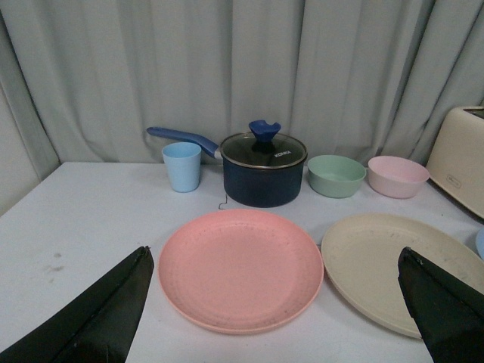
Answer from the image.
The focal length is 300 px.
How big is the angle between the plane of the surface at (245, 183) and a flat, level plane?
83°

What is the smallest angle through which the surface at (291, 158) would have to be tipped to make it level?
8°

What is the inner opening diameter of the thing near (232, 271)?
22.1 centimetres

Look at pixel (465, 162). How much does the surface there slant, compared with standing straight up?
3°

